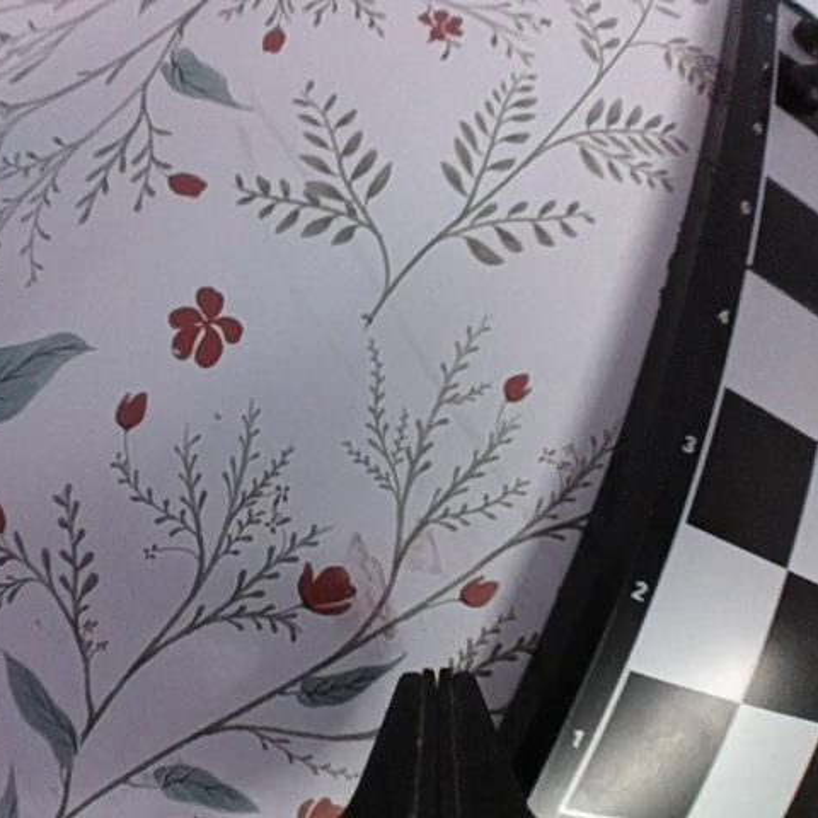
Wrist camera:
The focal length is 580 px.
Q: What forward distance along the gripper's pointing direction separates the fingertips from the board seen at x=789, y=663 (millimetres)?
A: 9 mm
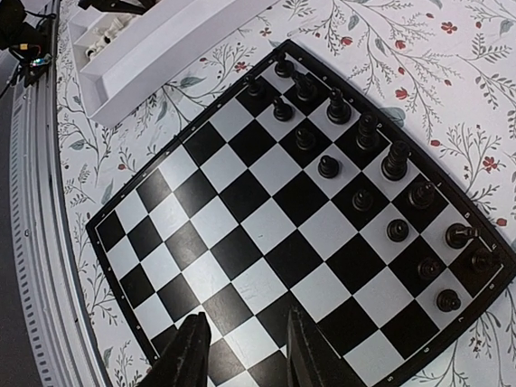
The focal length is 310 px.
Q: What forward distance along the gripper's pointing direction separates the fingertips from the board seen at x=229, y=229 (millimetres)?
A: 132 mm
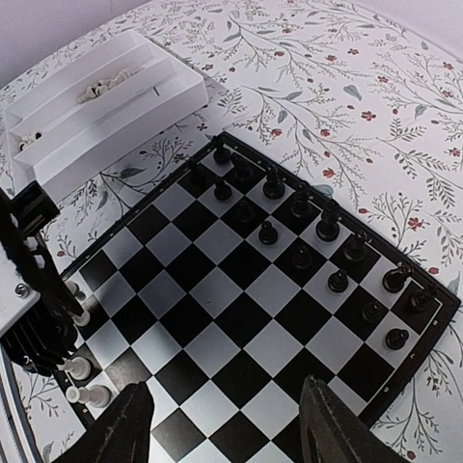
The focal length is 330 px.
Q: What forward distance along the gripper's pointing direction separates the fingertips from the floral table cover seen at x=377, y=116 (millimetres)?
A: 290 mm
